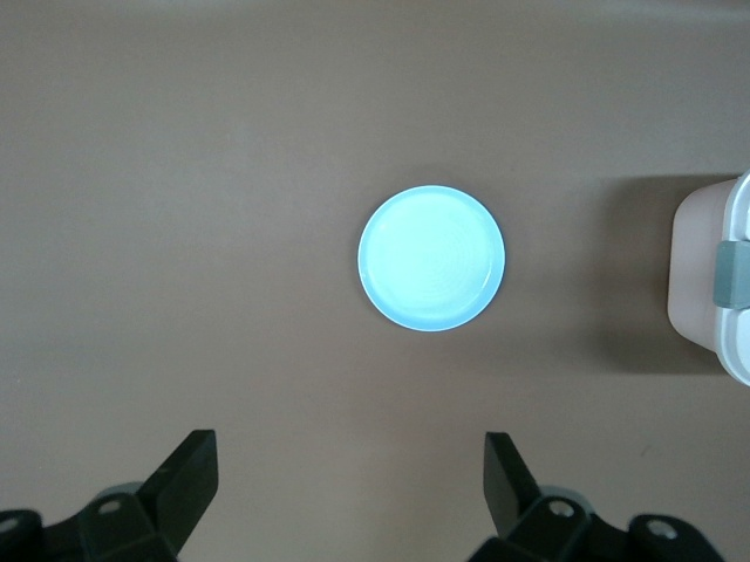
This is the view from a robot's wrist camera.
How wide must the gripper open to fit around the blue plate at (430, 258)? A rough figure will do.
0.19 m
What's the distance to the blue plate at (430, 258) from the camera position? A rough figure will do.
0.59 m
